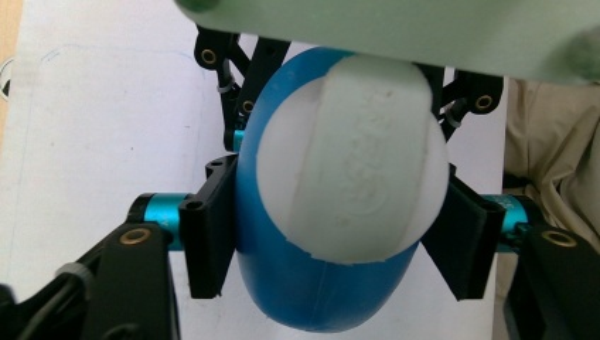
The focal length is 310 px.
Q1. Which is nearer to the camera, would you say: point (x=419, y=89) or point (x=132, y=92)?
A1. point (x=419, y=89)

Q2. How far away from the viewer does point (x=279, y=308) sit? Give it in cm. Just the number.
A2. 8.9

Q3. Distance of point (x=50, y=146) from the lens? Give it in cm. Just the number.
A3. 31.2

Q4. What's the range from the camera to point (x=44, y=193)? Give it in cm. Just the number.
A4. 31.0

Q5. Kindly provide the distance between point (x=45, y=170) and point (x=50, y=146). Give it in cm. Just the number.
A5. 2.5

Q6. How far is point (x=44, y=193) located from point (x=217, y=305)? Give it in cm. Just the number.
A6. 21.0

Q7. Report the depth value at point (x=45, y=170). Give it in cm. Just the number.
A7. 31.1

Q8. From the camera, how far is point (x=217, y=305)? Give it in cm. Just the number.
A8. 29.7

